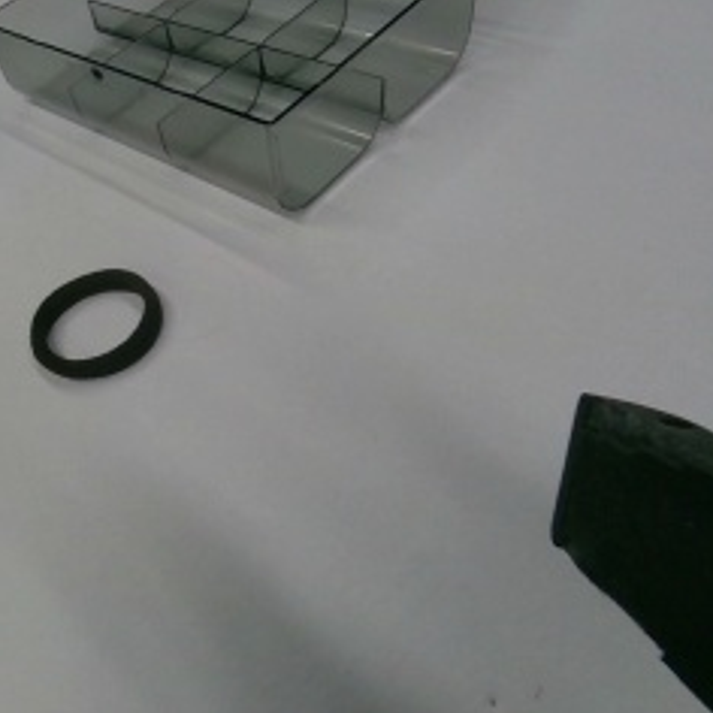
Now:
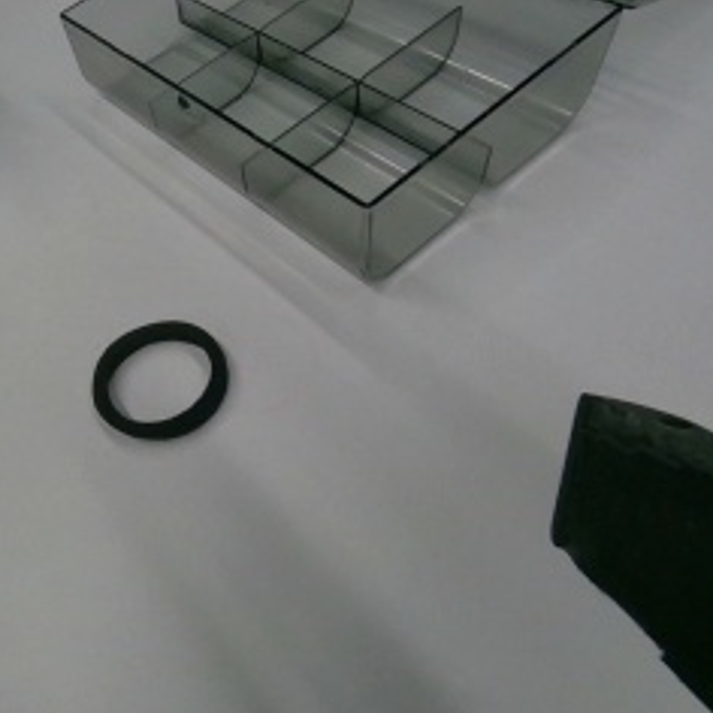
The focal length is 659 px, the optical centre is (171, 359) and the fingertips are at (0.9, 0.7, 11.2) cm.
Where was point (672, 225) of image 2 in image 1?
[561, 134]
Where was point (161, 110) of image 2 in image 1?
[82, 98]
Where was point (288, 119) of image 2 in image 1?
[198, 85]
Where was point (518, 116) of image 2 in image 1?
[404, 58]
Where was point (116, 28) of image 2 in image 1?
[34, 29]
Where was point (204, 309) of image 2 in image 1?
[135, 259]
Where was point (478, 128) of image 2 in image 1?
[360, 59]
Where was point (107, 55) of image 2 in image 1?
[25, 50]
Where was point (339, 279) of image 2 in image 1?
[260, 217]
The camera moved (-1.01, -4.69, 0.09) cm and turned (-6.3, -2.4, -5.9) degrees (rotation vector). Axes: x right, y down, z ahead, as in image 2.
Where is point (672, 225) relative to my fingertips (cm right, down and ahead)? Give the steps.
Match in image 1: (561, 134)
Lens distortion: small
With the camera's turn undone = (561, 134) rotated by (6.3, 2.4, 5.9) degrees = (644, 89)
Disparity in y = 89 - 225 = -136 px
Pixels from centre = 89 - 359 = -270 px
Depth = (focal length * move down - pixels from centre * move ahead) / disparity = (659 * (-4.69) - (-270) * 0.09) / (-136) = (-3090.71 - (-24.3)) / (-136) = -3066.41 / (-136) = 22.5 cm
Right of the camera ~ 17.3 cm
Down from the camera ~ -4.7 cm
From the fingertips = (right, down, depth) - fingertips = (17.3, -4.7, 22.5) - (0.9, 0.7, 11.2) = (16.4, -5.4, 11.3) cm
Between the fingers? no
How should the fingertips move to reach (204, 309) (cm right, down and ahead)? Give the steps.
Match in image 1: (135, 259)
Lens distortion: small
With the camera's turn undone = (135, 259) rotated by (6.3, 2.4, 5.9) degrees = (177, 182)
Disparity in y = 182 - 309 = -127 px
Pixels from centre = 182 - 359 = -177 px
Depth = (focal length * move down - pixels from centre * move ahead) / disparity = (659 * (-4.69) - (-177) * 0.09) / (-127) = (-3090.71 - (-15.93)) / (-127) = -3074.78 / (-127) = 24.2 cm
Right of the camera = (x - centre x) * depth / focal length = (204 - 171) * 24.2 / 659 = 1.2 cm
Down from the camera = (y - centre y) * depth / focal length = (309 - 359) * 24.2 / 659 = -1.8 cm
From the fingertips = (right, down, depth) - fingertips = (1.2, -1.8, 24.2) - (0.9, 0.7, 11.2) = (0.3, -2.5, 13.0) cm
Between the fingers? no
